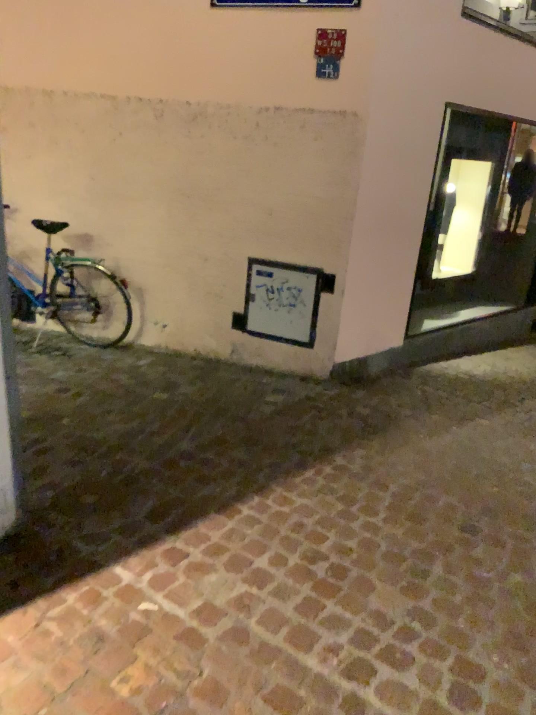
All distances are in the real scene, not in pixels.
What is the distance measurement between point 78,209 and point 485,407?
10.6 ft

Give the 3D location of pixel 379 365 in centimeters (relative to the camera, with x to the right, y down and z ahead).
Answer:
(82, 12, 431)

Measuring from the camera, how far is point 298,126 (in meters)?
3.64

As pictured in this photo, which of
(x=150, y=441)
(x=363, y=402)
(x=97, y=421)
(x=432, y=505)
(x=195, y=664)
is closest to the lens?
(x=195, y=664)

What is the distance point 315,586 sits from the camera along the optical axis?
6.58ft

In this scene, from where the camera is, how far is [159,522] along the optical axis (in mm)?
2289

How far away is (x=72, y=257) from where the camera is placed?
446 cm

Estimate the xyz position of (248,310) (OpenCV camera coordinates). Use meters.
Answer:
(-0.13, -0.27, 4.12)

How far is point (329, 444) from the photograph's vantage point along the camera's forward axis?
3.11 meters

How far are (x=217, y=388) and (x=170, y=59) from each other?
215cm

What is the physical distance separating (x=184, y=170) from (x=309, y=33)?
3.83 ft

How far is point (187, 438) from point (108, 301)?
1.87 metres

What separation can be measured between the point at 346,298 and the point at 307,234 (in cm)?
48

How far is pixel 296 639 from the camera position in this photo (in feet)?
5.81

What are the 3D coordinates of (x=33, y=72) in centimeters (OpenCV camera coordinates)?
(-169, -200, 430)

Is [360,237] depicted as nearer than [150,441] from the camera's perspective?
No

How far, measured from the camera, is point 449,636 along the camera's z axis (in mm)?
1848

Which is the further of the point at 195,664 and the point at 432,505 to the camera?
the point at 432,505

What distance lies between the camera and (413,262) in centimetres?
425

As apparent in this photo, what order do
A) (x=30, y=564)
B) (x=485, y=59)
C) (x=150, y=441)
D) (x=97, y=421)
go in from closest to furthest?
(x=30, y=564)
(x=150, y=441)
(x=97, y=421)
(x=485, y=59)

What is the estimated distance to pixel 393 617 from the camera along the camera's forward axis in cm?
190

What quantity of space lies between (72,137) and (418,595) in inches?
151
